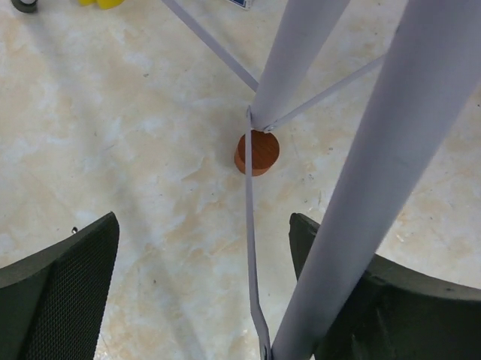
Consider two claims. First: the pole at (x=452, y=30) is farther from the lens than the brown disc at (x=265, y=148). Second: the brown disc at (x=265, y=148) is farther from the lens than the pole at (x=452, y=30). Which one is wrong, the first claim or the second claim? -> the first claim
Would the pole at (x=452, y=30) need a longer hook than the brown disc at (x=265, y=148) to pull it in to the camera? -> no
